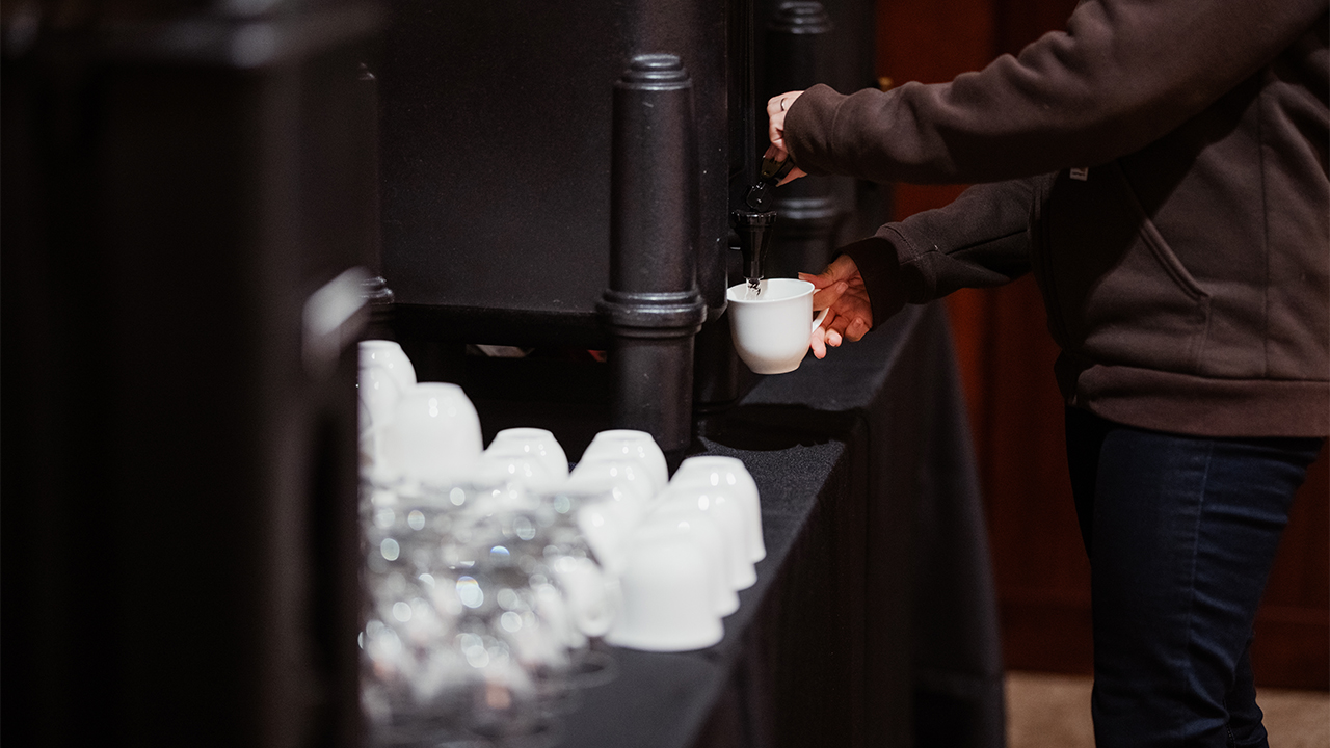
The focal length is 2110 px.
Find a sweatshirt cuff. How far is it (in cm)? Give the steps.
Pixel: (879, 275)
Endpoints: (866, 238), (892, 316)
Span in the image = √((892 - 866)² + (316 - 238)²) = 82 px
Actual span ≈ 7.8 cm
Distance from the camera = focal length × actual span / span in the image = 2110 × 7.8 / 82 = 200.7 cm
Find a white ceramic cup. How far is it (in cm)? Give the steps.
Pixel: (666, 596)
Endpoints: (666, 530), (666, 651)
Span in the image = 651 - 530 = 121 px
Actual span ≈ 8.6 cm
Distance from the camera = focal length × actual span / span in the image = 2110 × 8.6 / 121 = 150.0 cm
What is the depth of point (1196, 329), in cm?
173.5
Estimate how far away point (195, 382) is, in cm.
119.0
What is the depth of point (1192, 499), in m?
1.751
